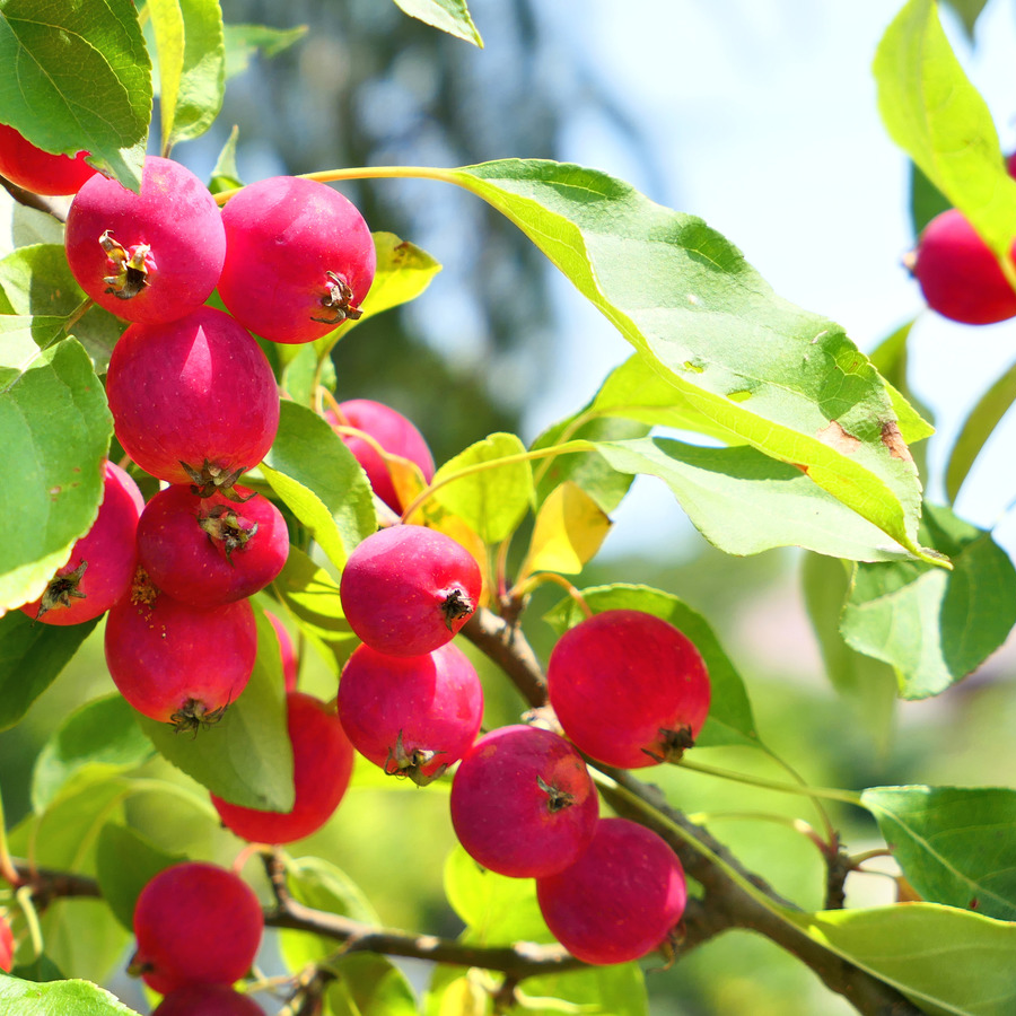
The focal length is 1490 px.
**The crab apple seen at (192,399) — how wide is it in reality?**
Approximately 25 mm.

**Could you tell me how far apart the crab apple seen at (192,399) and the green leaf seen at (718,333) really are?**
I'd say 77 mm.

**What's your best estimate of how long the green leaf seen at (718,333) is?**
close to 79 mm

